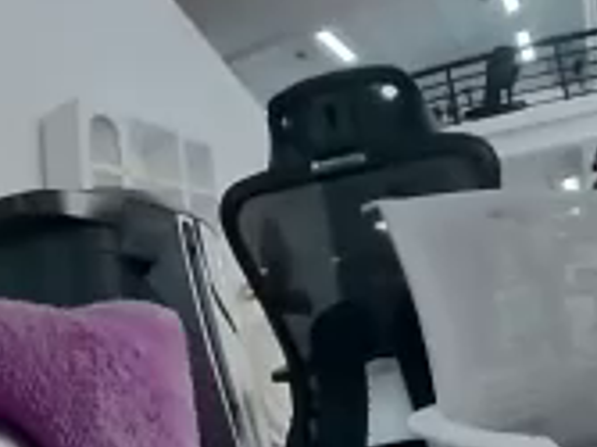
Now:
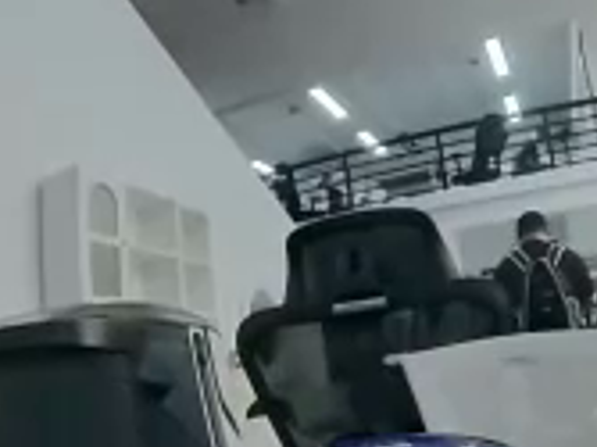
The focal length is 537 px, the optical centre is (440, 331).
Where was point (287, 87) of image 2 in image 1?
[294, 30]
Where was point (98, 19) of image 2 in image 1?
out of view
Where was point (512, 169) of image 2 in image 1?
[526, 101]
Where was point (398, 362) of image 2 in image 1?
[375, 209]
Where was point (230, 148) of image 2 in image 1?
[238, 90]
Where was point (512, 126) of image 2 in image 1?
[524, 59]
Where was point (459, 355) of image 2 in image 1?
[439, 206]
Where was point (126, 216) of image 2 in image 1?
[129, 147]
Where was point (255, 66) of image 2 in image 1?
[260, 9]
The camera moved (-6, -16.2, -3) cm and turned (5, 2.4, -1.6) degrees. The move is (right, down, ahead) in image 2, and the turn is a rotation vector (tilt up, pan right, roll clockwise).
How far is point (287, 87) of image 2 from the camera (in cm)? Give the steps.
Same point in image 1: (294, 30)
Lens distortion: too large to triangulate
Depth by eye ~ 579.5 cm
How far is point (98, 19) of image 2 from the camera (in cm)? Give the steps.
Same point in image 1: out of view, so can't triangulate
Depth by eye ~ 236.8 cm
